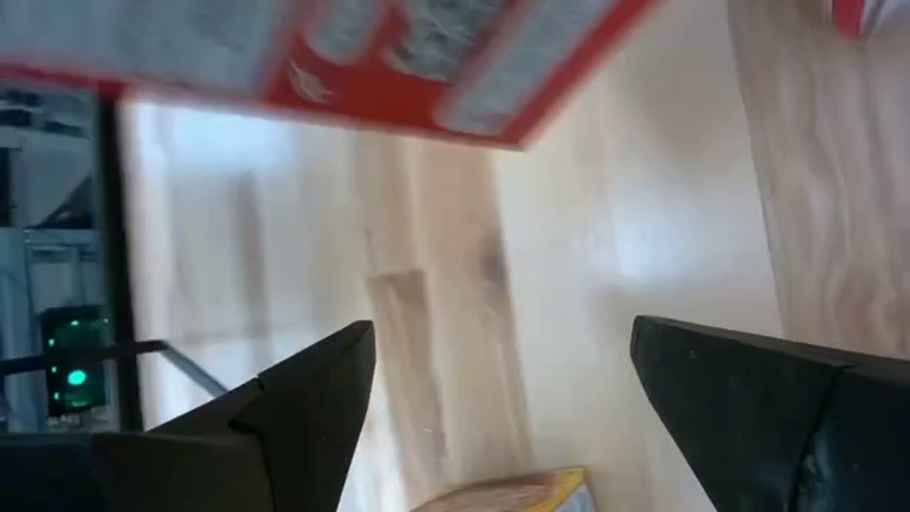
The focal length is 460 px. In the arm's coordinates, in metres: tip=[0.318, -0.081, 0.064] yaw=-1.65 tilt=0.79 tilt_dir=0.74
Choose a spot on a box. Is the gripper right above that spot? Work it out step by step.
Box: at (550, 491)
Spot straight below the gripper: (597, 338)
Offset right in the picture ~ -0.017 m
Offset up in the picture ~ -0.052 m
Picture right, in the arm's axes = (cos(yaw), sin(yaw)) = (cos(-1.65), sin(-1.65)) = (-0.079, -0.997)
Picture up, in the arm's axes = (-sin(yaw), cos(yaw)) = (0.997, -0.079)
Move = offset right * picture right + offset up * picture up = -0.017 * (-0.079, -0.997) + (-0.052) * (0.997, -0.079) = (-0.051, 0.021) m
New position = tip + move = (0.318, -0.081) + (-0.051, 0.021) = (0.267, -0.060) m
Length of the move = sqrt((-0.051)**2 + 0.021**2) = 0.055 m
Lined up (within 0.02 m)? 0.055 >= 0.02, so no
